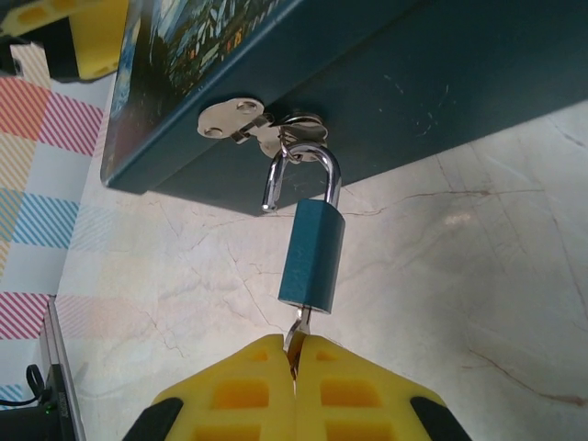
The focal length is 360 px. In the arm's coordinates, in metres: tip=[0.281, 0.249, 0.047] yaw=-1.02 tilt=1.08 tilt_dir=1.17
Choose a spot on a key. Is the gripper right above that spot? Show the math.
Key: pixel (296, 333)
Where the gripper would land: (384, 355)
Offset right in the image ~ 0.005 m (measured in the arm's xy plane; from this camera angle, the point appears left of the landing spot)
Offset up in the image ~ 0.006 m
Image right, in the arm's axes = (cos(yaw), sin(yaw)) = (cos(-1.02), sin(-1.02)) = (0.523, -0.852)
Image up, in the arm's axes = (-sin(yaw), cos(yaw)) = (0.852, 0.523)
Move = offset right * image right + offset up * image up = 0.005 * (0.523, -0.852) + 0.006 * (0.852, 0.523) = (0.008, -0.001) m
Target = tip + move = (0.281, 0.249) + (0.008, -0.001) = (0.289, 0.248) m
Length of the move = sqrt(0.008**2 + (-0.001)**2) = 0.008 m
Lined up (within 0.02 m)? 0.008 < 0.02, so yes
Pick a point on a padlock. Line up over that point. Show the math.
Padlock: pixel (312, 258)
Where the gripper would land: (384, 355)
Offset right in the image ~ 0.016 m (measured in the arm's xy plane; from this camera angle, the point appears left of the landing spot)
Offset up in the image ~ 0.022 m
Image right, in the arm's axes = (cos(yaw), sin(yaw)) = (cos(-1.02), sin(-1.02)) = (0.523, -0.852)
Image up, in the arm's axes = (-sin(yaw), cos(yaw)) = (0.852, 0.523)
Move = offset right * image right + offset up * image up = 0.016 * (0.523, -0.852) + 0.022 * (0.852, 0.523) = (0.027, -0.002) m
Target = tip + move = (0.281, 0.249) + (0.027, -0.002) = (0.308, 0.247) m
Length of the move = sqrt(0.027**2 + (-0.002)**2) = 0.027 m
Lined up before the move (within 0.02 m)? 0.027 >= 0.02, so no
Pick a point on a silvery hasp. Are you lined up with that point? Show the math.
Silvery hasp: pixel (243, 120)
Where the gripper would land: (384, 355)
Offset right in the image ~ 0.007 m (measured in the arm's xy plane; from this camera angle, the point appears left of the landing spot)
Offset up in the image ~ 0.057 m
Image right, in the arm's axes = (cos(yaw), sin(yaw)) = (cos(-1.02), sin(-1.02)) = (0.523, -0.852)
Image up, in the arm's axes = (-sin(yaw), cos(yaw)) = (0.852, 0.523)
Move = offset right * image right + offset up * image up = 0.007 * (0.523, -0.852) + 0.057 * (0.852, 0.523) = (0.052, 0.024) m
Target = tip + move = (0.281, 0.249) + (0.052, 0.024) = (0.333, 0.273) m
Length of the move = sqrt(0.052**2 + 0.024**2) = 0.057 m
Lined up (within 0.02 m)? 0.057 >= 0.02, so no
